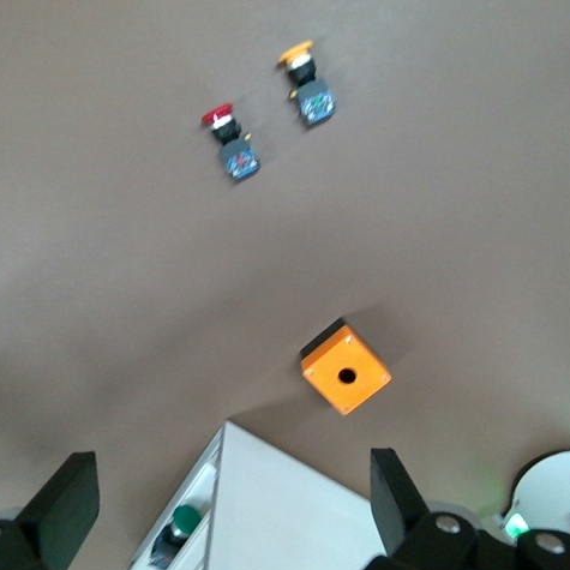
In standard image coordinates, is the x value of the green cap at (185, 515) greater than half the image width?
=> no
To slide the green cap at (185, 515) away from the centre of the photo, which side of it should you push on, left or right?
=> right
